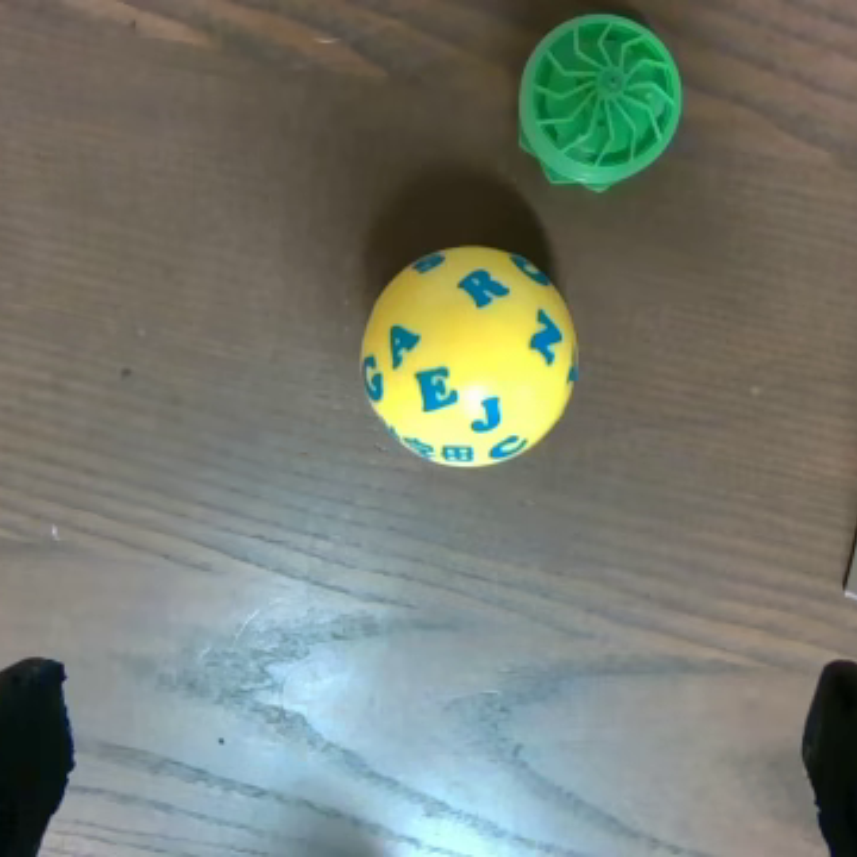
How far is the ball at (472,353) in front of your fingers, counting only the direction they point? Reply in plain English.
In the gripper's forward direction, the gap from the tips to the ball at (472,353) measures 4.9 inches.
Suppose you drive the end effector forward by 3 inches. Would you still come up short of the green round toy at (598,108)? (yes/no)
Yes
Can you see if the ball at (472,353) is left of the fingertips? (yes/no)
No
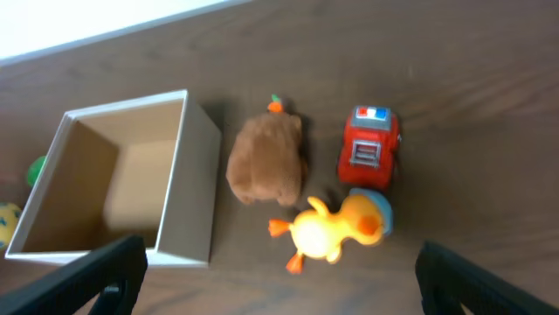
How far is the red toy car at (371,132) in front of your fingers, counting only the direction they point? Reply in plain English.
In the gripper's forward direction, the gap from the tips to the red toy car at (371,132) measures 8.0 inches.
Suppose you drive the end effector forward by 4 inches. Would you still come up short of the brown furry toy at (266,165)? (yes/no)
Yes
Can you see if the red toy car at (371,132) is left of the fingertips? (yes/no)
No
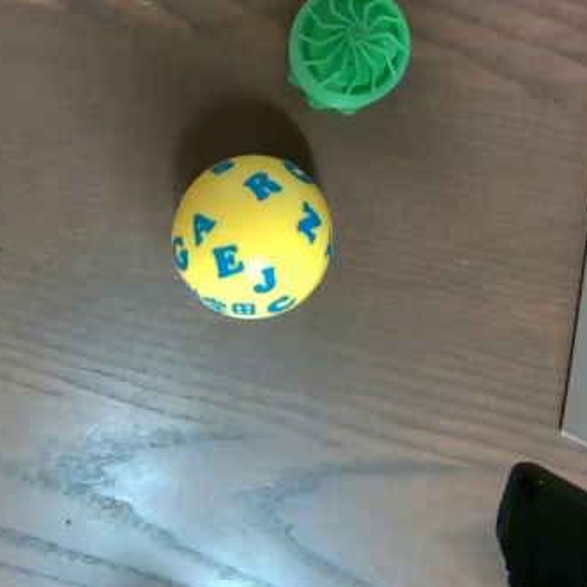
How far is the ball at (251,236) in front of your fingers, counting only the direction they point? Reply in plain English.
In the gripper's forward direction, the gap from the tips to the ball at (251,236) measures 4.9 inches.
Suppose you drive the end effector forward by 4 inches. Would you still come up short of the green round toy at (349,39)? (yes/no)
Yes
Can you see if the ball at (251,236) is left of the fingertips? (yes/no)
No
